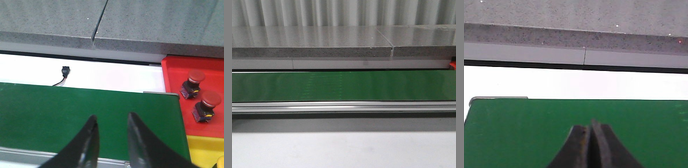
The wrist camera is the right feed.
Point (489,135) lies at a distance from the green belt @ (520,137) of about 3.8 cm.
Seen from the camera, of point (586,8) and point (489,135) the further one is point (586,8).
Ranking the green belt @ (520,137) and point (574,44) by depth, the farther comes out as point (574,44).
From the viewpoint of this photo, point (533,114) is 39.4 cm away.
